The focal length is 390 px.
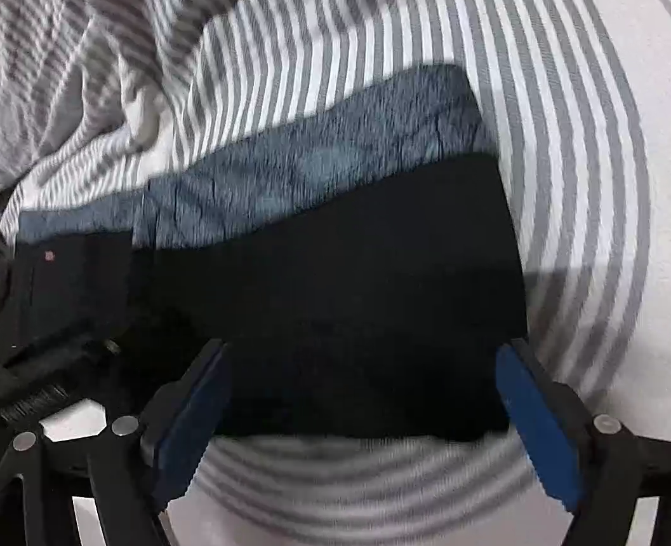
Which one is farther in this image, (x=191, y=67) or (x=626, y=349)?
(x=191, y=67)

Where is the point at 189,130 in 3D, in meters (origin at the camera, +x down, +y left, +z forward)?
(-0.121, 0.130, 0.311)

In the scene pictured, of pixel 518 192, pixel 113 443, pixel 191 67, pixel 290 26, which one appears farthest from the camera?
pixel 191 67

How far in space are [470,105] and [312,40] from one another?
0.160m

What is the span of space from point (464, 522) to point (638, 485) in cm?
13.2

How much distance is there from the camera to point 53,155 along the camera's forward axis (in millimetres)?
424

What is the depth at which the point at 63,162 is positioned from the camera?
0.412 m

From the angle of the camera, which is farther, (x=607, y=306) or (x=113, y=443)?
(x=607, y=306)

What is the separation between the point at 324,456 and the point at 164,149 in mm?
316

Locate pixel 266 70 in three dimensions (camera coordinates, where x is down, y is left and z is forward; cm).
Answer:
(-15.6, 5.6, 27.4)

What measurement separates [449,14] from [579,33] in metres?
0.087

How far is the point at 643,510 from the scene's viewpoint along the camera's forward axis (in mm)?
116

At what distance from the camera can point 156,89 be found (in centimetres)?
32.8

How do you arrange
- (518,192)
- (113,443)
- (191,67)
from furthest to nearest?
(191,67)
(518,192)
(113,443)

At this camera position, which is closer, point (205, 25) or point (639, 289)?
point (639, 289)

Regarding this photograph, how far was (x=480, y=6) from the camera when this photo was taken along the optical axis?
0.201 m

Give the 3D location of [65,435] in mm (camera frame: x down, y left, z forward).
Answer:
(188, 308, 339)

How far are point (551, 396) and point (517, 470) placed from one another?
0.097 metres

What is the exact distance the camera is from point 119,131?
0.355 m

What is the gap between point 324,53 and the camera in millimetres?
252

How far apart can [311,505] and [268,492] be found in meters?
0.030

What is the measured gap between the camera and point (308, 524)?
0.635ft

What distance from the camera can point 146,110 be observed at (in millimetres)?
334
